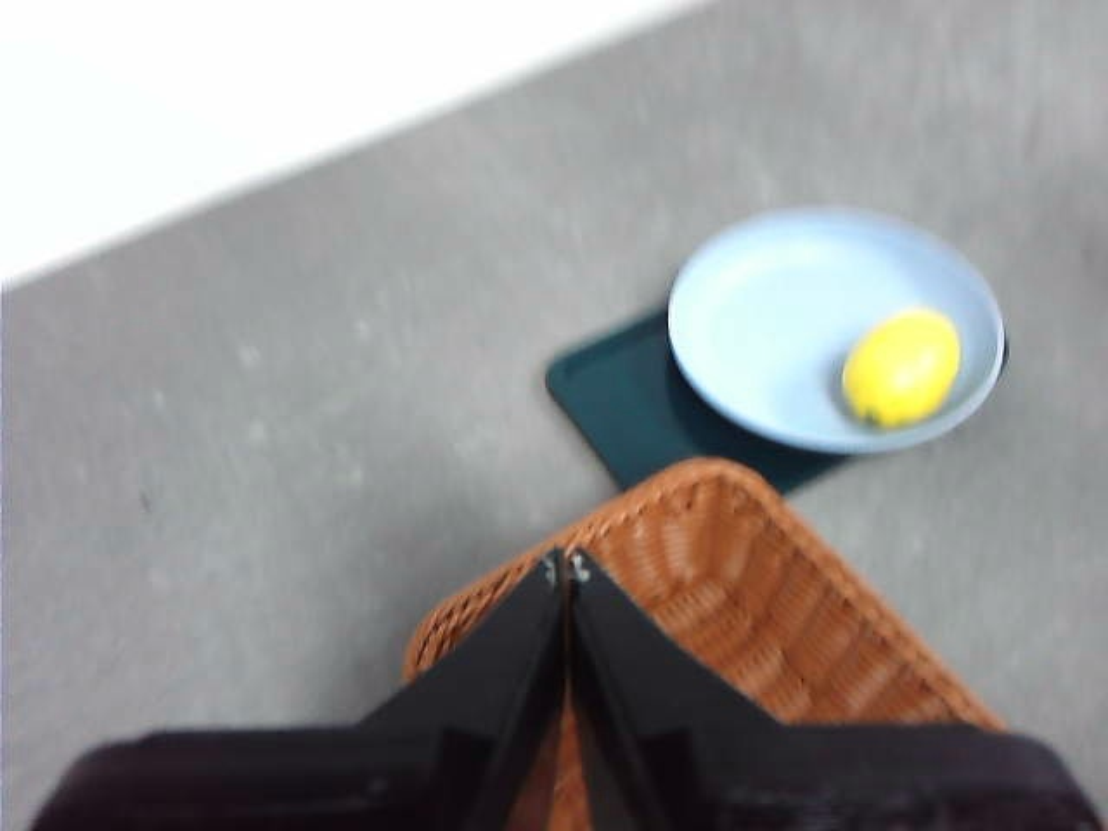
Between the plate at (771, 303) and the lemon, which is wider in real life?
=> plate
In image coordinates, is the basket at (702, 544) located right or left of the lemon?
=> left
From the basket at (702, 544), which vertical direction in the image leads to the lemon? Say up or down.
=> up
Hey, the place where the plate at (771, 303) is: how would the lemon at (902, 367) have to move to get there, in the camera's left/right, up/down and forward/back? Use inches. A rough figure will do.
=> left by 2; up by 2; forward by 4
